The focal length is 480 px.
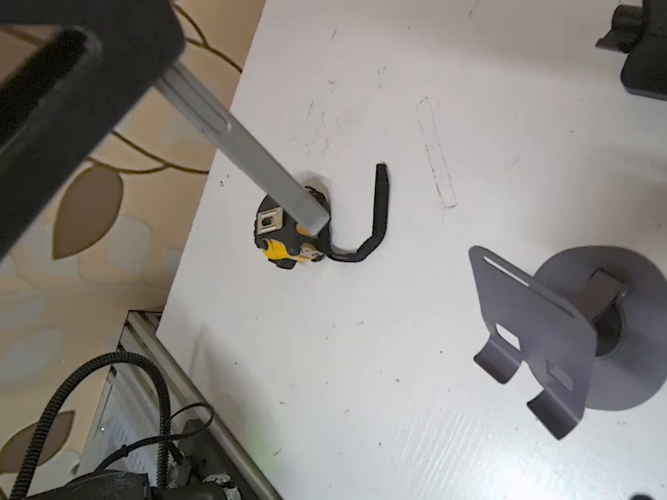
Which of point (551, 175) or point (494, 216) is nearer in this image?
point (551, 175)

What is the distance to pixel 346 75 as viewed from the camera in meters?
0.433

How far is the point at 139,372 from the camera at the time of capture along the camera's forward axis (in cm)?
61.5

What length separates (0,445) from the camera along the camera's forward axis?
633 mm

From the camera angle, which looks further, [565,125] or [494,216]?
[494,216]

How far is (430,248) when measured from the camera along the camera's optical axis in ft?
1.089

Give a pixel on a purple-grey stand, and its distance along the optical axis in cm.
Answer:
(534,331), 18.4 cm

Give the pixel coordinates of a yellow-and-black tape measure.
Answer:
[286, 236]

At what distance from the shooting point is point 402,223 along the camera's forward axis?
0.355 m

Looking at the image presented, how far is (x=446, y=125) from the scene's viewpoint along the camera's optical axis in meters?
0.339

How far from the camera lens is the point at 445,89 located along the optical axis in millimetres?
345

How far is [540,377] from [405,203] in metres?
0.175

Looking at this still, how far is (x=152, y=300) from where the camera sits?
68.2 centimetres

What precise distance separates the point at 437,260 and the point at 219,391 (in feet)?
0.916

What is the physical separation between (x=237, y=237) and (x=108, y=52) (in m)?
0.428

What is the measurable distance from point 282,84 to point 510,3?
258 millimetres

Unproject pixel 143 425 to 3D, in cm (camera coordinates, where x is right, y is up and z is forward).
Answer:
(-20.3, -18.3, 58.0)

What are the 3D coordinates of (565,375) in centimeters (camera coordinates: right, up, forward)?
(9.8, -5.0, 18.7)

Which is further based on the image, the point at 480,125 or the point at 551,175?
the point at 480,125
